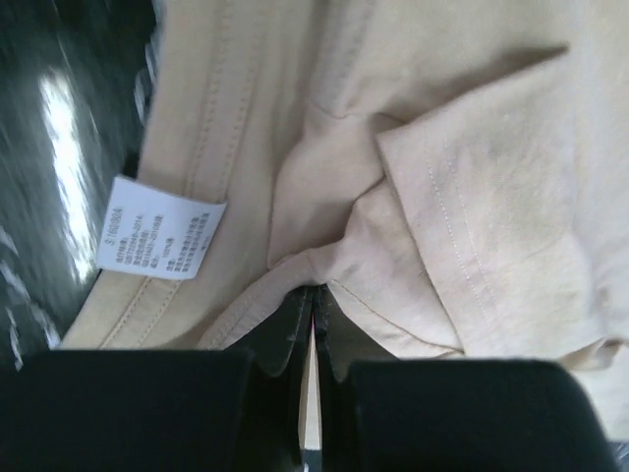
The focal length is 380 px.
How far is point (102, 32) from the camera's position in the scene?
9.3 cm

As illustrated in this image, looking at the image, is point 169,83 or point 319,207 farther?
point 319,207

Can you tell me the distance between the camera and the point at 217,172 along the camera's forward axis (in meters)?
0.117

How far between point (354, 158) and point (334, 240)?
3.1cm

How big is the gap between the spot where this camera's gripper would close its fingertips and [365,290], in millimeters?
22

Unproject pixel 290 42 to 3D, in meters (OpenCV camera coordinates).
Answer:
(-0.007, -0.054, 0.104)

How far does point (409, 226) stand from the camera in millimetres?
141

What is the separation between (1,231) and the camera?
0.110 m

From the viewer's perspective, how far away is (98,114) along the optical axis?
0.333ft

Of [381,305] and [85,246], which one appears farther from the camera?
[381,305]

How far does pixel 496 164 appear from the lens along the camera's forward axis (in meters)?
0.134

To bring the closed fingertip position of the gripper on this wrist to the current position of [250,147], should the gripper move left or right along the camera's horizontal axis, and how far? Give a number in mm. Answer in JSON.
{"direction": "left", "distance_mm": 18}

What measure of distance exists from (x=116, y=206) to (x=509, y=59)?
0.129 m

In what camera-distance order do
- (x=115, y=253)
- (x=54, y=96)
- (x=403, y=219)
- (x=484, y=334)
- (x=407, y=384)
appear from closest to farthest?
(x=407, y=384)
(x=54, y=96)
(x=115, y=253)
(x=403, y=219)
(x=484, y=334)

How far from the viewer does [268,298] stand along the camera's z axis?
5.60 inches

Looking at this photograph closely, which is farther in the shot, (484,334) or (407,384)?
(484,334)

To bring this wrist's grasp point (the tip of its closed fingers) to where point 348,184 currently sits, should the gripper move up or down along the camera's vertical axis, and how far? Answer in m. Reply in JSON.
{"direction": "up", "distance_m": 0.038}

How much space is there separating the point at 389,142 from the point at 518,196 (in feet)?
0.183

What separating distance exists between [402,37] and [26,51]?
0.097 meters

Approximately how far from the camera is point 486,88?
0.402 ft

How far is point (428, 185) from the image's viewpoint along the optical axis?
13.4cm

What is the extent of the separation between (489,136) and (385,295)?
0.071 m

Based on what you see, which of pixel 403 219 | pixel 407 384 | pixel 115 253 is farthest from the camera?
pixel 403 219

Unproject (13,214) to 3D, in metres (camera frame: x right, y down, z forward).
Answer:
(-0.087, -0.007, 0.108)

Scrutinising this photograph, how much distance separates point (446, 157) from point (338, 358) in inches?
3.38

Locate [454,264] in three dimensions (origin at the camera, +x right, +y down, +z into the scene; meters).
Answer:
(0.055, 0.010, 0.153)

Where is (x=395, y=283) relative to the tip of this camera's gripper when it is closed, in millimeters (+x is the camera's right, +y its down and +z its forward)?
(34, -2, 5)
